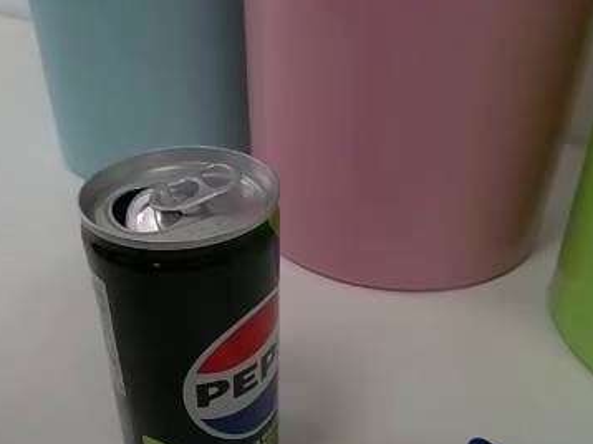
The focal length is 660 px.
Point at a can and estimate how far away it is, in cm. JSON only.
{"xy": [181, 328], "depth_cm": 15.8}
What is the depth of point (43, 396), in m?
0.252
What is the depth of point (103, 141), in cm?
37.3
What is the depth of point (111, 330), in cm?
16.9
